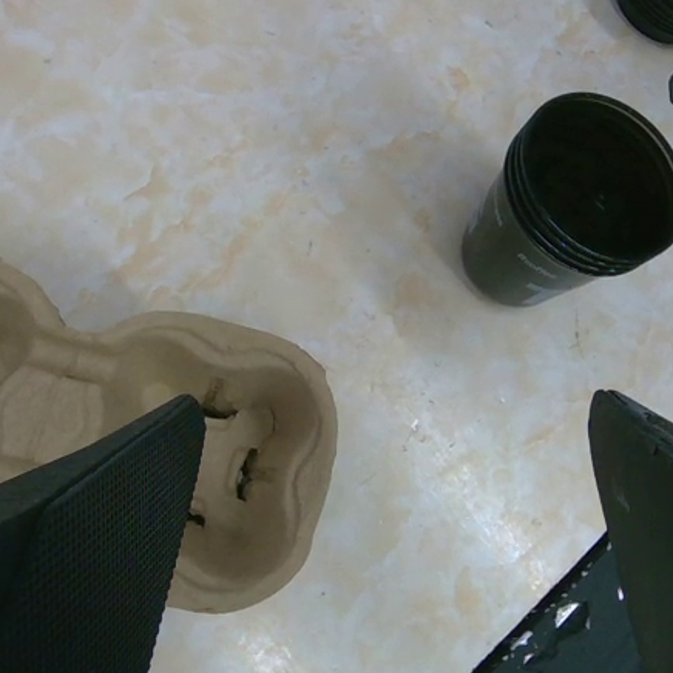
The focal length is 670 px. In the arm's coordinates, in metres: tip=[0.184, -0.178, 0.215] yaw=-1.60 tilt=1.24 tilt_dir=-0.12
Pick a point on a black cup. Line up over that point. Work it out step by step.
Black cup: at (587, 201)
Where the gripper would land: (307, 478)
Gap right in the image ≈ 0.139 m
Gap up in the image ≈ 0.148 m
Image right, in the arm's axes = (cos(yaw), sin(yaw)) = (cos(-1.60), sin(-1.60)) = (-0.029, -1.000)
Image up, in the arm's axes = (-sin(yaw), cos(yaw)) = (1.000, -0.029)
Move = gap right × image right + gap up × image up = 0.139 × (-0.029, -1.000) + 0.148 × (1.000, -0.029) = (0.144, -0.143) m
New position = tip + move = (0.184, -0.178) + (0.144, -0.143) = (0.328, -0.321) m
Length of the move = √(0.144² + (-0.143)²) = 0.203 m
Lined up to begin with (within 0.02 m)? 0.203 ≥ 0.02, so no
